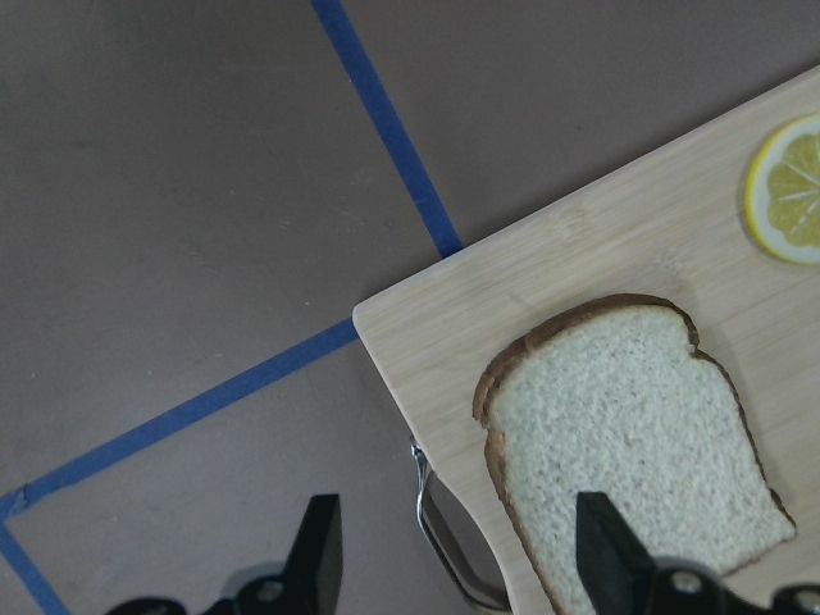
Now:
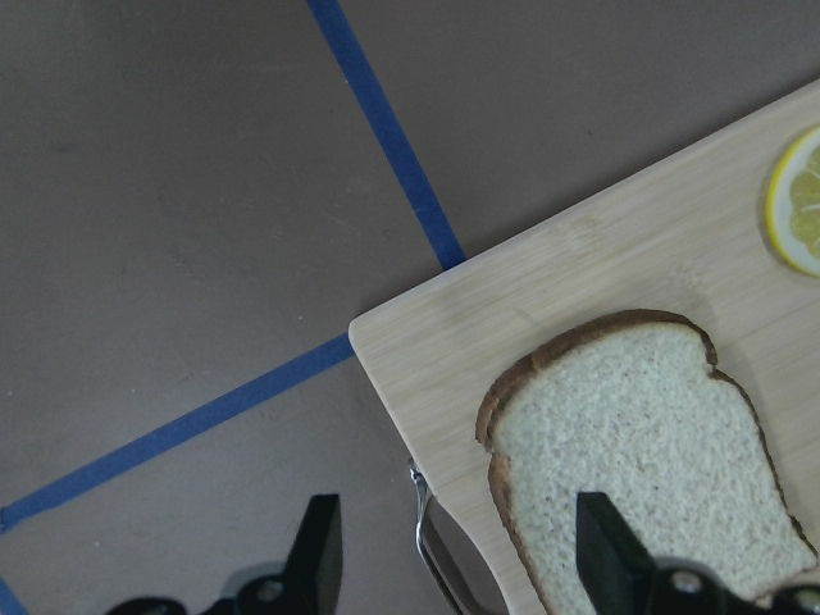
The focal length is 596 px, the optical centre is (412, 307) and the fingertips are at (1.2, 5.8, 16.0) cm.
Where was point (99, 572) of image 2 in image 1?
[117, 545]
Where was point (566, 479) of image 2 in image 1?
[558, 454]
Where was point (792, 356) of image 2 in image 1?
[771, 338]
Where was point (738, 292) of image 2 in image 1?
[719, 277]
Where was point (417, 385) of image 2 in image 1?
[417, 365]
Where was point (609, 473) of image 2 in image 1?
[598, 448]
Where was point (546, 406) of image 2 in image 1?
[538, 385]
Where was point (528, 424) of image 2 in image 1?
[521, 401]
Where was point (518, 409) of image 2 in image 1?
[512, 387]
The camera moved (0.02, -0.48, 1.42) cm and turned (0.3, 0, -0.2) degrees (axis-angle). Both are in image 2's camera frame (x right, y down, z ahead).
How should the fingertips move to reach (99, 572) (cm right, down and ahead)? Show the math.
Match in image 1: (117, 545)
Lens distortion: small
Without the rotation = (117, 545) rotated by (-0.3, 0, 0.2) degrees = (116, 548)
Shift in y = 548 - 572 = -24 px
Pixels from centre = 548 - 307 = 241 px
Depth = (focal length * move down - pixels from centre * move ahead) / shift = (596 * (-0.48) - 241 * 1.42) / (-24) = (-286.08 - 342.22) / (-24) = -628.3 / (-24) = 26.2 cm
Right of the camera = (x - centre x) * depth / focal length = (99 - 412) * 26.2 / 596 = -13.8 cm
Down from the camera = (y - centre y) * depth / focal length = (572 - 307) * 26.2 / 596 = 11.6 cm
Offset = (right, down, depth) - fingertips = (-13.8, 11.6, 26.2) - (1.2, 5.8, 16.0) = (-15.0, 5.8, 10.2) cm
If I closed now, would that point be between the fingertips? no
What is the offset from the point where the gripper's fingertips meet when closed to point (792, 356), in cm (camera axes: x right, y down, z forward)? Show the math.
Match in image 1: (771, 338)
Lens distortion: small
Without the rotation = (771, 338) rotated by (-0.3, 0, 0.2) degrees = (771, 342)
Shift in x = 771 - 792 = -21 px
Pixels from centre = 771 - 412 = 359 px
Depth = (focal length * move right - pixels from centre * move ahead) / shift = (596 * 0.02 - 359 * 1.42) / (-21) = (11.92 - 509.78) / (-21) = -497.86 / (-21) = 23.7 cm
Right of the camera = (x - centre x) * depth / focal length = (792 - 412) * 23.7 / 596 = 15.1 cm
Down from the camera = (y - centre y) * depth / focal length = (356 - 307) * 23.7 / 596 = 1.9 cm
Offset = (right, down, depth) - fingertips = (15.1, 1.9, 23.7) - (1.2, 5.8, 16.0) = (13.9, -3.9, 7.7) cm
If I closed now, would that point be between the fingertips? no
